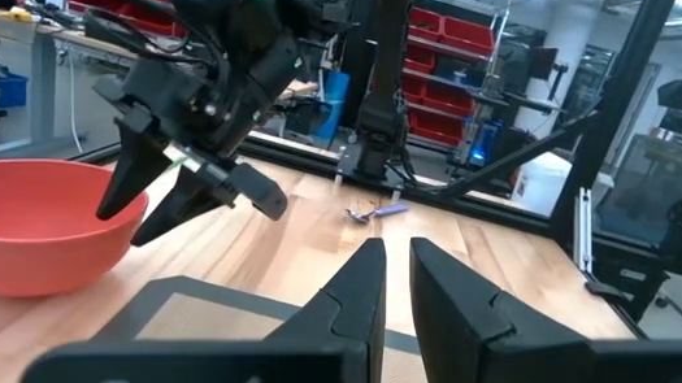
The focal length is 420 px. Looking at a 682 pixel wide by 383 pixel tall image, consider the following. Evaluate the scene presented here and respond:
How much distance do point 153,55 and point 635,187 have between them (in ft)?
12.189

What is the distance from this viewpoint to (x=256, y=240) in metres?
0.502

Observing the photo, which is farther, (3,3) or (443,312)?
(3,3)

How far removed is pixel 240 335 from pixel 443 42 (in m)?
4.363

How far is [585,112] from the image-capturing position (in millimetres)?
708

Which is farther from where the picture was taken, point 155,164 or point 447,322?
point 155,164

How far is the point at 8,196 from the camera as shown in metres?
0.380

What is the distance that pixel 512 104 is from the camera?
3.617m

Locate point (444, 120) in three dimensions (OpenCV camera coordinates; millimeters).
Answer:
(1102, -755, 4387)

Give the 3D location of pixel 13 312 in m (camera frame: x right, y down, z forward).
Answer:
(-0.240, 0.089, 0.320)

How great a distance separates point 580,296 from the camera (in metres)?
0.569

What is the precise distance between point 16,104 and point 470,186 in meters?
3.703

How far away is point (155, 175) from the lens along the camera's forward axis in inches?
14.26

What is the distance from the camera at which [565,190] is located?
745 millimetres

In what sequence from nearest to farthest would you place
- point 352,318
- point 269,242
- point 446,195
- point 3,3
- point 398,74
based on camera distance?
point 352,318, point 269,242, point 398,74, point 446,195, point 3,3

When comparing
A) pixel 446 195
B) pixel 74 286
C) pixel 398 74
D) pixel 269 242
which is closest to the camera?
pixel 74 286

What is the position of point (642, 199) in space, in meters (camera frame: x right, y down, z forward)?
(2.305, 0.060, 3.077)

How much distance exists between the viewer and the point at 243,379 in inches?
1.37

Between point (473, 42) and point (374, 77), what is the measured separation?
399.1 centimetres

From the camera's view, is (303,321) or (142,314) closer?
(303,321)

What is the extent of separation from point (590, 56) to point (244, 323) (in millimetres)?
4934

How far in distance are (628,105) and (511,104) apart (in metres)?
3.169

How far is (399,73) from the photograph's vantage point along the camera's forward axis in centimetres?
66.9
